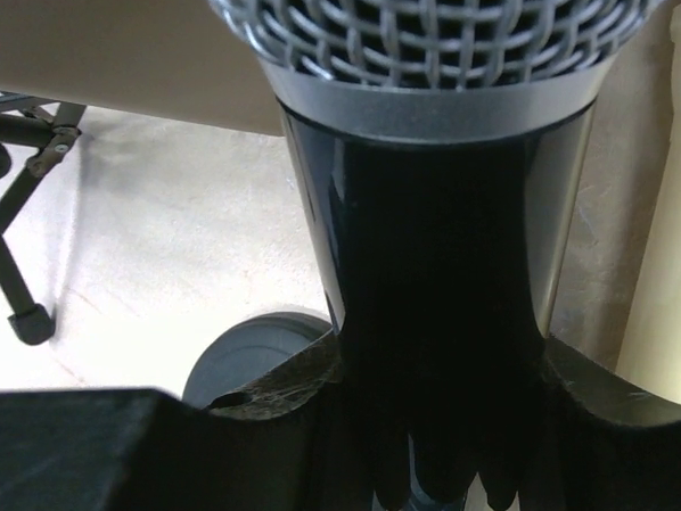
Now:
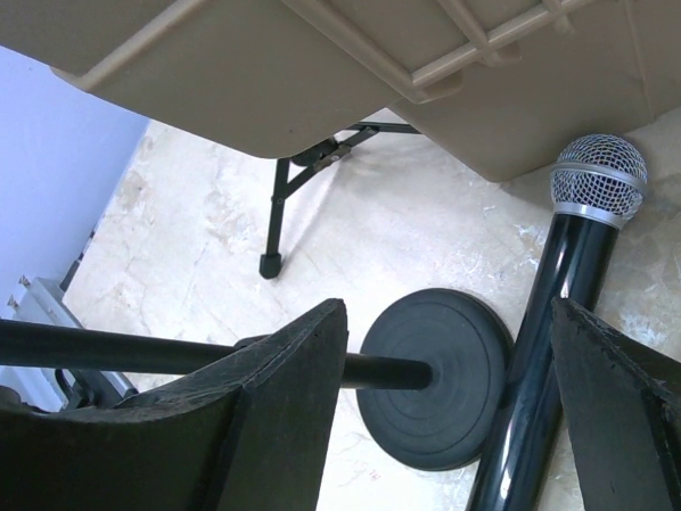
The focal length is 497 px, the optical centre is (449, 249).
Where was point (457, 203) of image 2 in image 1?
[249, 175]
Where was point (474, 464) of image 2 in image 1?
out of view
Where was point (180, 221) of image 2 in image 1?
out of view
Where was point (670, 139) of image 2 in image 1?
hidden
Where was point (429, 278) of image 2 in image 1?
[245, 294]
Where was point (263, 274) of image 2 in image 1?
[27, 342]
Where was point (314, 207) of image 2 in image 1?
[69, 225]
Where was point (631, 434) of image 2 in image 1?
on the gripper
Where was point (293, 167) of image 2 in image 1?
[19, 174]
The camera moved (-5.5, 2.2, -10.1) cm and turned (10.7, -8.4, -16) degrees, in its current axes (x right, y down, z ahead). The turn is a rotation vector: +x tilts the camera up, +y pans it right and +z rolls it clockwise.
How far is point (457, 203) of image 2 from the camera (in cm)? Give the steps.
Match in image 1: (249, 175)
Lens distortion: small
Without the rotation = (249, 175) rotated by (-10.7, 8.4, 16) degrees = (345, 229)
Shift in x = 345 - 457 = -112 px
Pixels from centre = 345 - 449 = -104 px
Depth = (focal length · move right - pixels from centre · move ahead) / shift = (497 · (-5.5) - (-104) · (-10.1)) / (-112) = (-2733.5 - 1050.4) / (-112) = -3783.9 / (-112) = 33.8 cm
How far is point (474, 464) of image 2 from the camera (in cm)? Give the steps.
Match in image 1: out of view, so can't triangulate
Depth ≈ 28.7 cm
